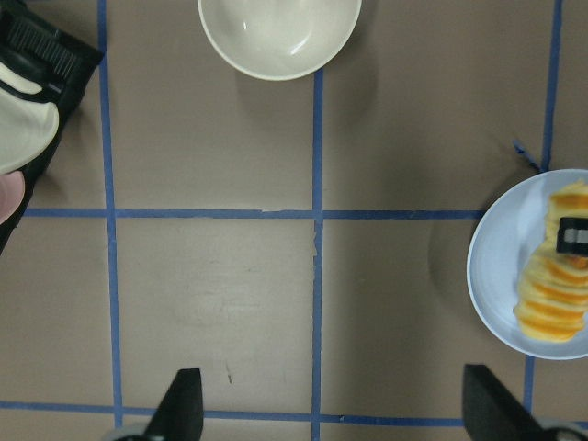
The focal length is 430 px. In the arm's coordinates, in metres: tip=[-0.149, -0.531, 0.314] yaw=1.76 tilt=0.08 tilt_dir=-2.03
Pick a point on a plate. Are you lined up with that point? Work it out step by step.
Plate: at (509, 233)
Spot straight below the gripper: (327, 253)
Error right in the image ≈ 0.198 m
Error up in the image ≈ 0.020 m
Image right, in the arm's axes = (cos(yaw), sin(yaw)) = (cos(1.76), sin(1.76)) = (-0.188, 0.982)
Image up, in the arm's axes = (-sin(yaw), cos(yaw)) = (-0.982, -0.188)
Move = error right × image right + error up × image up = 0.198 × (-0.188, 0.982) + 0.020 × (-0.982, -0.188) = (-0.057, 0.191) m
Target = tip + move = (-0.149, -0.531) + (-0.057, 0.191) = (-0.206, -0.340) m
Length of the move = √((-0.057)² + 0.191²) = 0.199 m
Lined up (within 0.02 m)? 0.199 ≥ 0.02, so no
